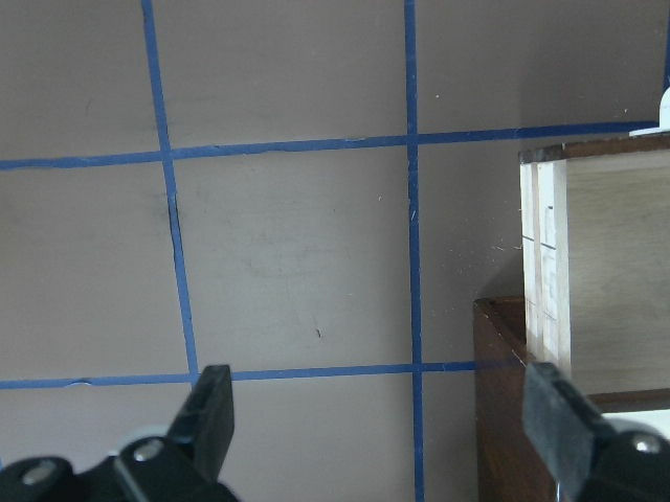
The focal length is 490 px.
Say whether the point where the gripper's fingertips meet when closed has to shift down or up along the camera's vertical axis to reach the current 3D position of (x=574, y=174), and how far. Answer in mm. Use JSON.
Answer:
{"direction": "up", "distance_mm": 93}

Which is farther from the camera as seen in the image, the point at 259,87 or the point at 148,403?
the point at 148,403

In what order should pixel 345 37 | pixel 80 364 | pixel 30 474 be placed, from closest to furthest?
pixel 30 474, pixel 345 37, pixel 80 364

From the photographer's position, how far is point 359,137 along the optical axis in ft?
1.537

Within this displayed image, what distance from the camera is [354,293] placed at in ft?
1.645

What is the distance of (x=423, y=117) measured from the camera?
1.521ft

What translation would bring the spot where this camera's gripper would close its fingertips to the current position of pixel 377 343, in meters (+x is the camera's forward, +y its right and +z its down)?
(0.353, 0.024, 0.059)

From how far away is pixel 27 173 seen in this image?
1.579ft

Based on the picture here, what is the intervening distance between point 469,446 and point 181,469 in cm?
50.6

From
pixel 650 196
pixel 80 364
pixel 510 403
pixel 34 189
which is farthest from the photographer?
pixel 80 364

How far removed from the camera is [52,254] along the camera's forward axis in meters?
0.498

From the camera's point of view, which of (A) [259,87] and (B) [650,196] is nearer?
(B) [650,196]

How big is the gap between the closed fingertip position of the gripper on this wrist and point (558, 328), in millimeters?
212

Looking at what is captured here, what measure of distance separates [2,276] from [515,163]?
531mm

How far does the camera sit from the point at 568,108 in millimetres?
459

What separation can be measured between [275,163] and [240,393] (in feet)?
0.818

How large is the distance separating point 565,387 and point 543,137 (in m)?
0.395

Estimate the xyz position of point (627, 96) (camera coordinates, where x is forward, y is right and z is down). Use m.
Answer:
(0.456, 0.266, -0.144)

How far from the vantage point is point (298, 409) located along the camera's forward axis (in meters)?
0.530

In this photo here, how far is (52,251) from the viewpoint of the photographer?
498 mm

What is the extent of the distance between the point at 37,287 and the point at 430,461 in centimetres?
46.0

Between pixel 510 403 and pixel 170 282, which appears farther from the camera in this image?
pixel 170 282

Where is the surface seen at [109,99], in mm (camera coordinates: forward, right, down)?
(465, -223, -143)

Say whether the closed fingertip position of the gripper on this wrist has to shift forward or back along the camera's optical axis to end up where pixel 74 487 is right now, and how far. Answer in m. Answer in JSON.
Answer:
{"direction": "back", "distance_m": 0.065}

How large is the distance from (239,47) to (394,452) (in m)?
0.447

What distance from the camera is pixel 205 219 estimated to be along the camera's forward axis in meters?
0.488

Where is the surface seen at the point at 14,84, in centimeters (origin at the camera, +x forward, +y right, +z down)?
(46.3, -31.4, -15.8)
